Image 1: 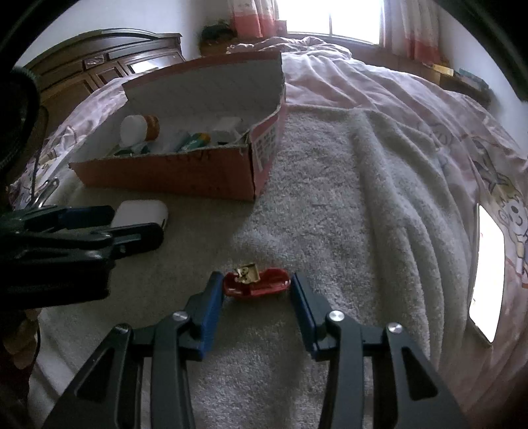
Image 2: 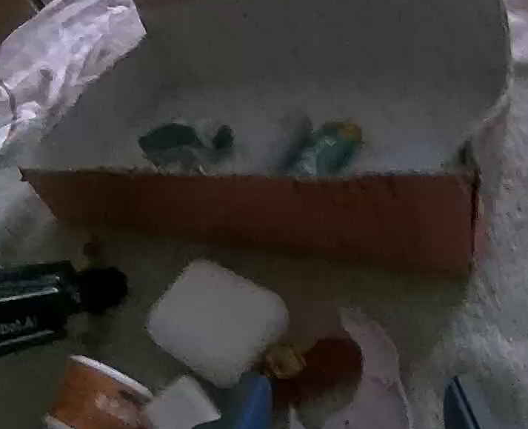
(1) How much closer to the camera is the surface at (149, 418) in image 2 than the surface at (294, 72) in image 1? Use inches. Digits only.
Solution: 7.7
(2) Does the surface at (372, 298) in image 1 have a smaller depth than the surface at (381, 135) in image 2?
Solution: yes
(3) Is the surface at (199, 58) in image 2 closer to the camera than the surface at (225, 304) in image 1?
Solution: no
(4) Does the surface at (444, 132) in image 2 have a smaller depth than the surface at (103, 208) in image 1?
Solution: no
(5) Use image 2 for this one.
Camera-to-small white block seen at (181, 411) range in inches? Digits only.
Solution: 5.6
